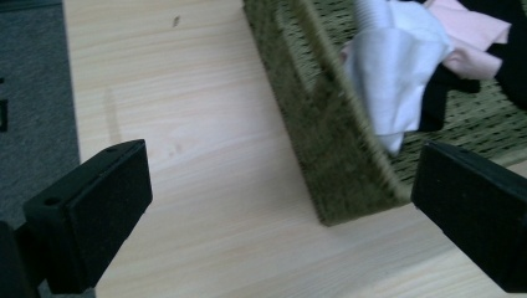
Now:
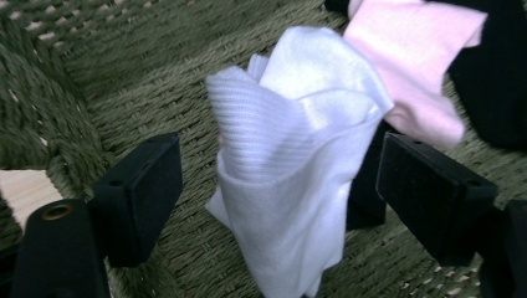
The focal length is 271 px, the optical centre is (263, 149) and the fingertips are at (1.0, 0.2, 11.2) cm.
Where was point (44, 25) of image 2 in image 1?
out of view
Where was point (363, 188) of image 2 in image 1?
[430, 103]
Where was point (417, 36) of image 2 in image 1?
[466, 27]
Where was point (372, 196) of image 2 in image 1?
[436, 108]
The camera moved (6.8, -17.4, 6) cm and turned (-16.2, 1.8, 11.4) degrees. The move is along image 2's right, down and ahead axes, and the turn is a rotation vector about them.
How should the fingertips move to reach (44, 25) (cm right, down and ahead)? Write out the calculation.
Match in image 1: out of view, so can't triangulate
Depth by eye ≈ 15.2 cm
Right of the camera ≈ -12.5 cm
Down from the camera ≈ -7.0 cm
Offset = (right, down, depth) - fingertips = (-12.5, -7.0, 15.2) - (1.0, 0.2, 11.2) = (-13.5, -7.2, 4.0) cm
If I closed now, would that point be between the fingertips? no
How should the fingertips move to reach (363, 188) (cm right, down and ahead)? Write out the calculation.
Match in image 1: (430, 103)
Lens distortion: small
With the camera's turn undone = (430, 103) rotated by (16.2, -1.8, -11.4) degrees = (415, -16)
Shift in y = -16 - 188 = -204 px
Pixels from centre = -16 - 149 = -165 px
Depth = (focal length × move down - pixels from centre × move ahead) / shift = (271 × (-17.4) - (-165) × 6) / (-204) = (-4715.4 - (-990)) / (-204) = -3725.4 / (-204) = 18.3 cm
Right of the camera = (x - centre x) × depth / focal length = (363 - 263) × 18.3 / 271 = 6.8 cm
Down from the camera = (y - centre y) × depth / focal length = (188 - 149) × 18.3 / 271 = 2.6 cm
Offset = (right, down, depth) - fingertips = (6.8, 2.6, 18.3) - (1.0, 0.2, 11.2) = (5.8, 2.4, 7.1) cm
If I closed now, would that point be between the fingertips? no
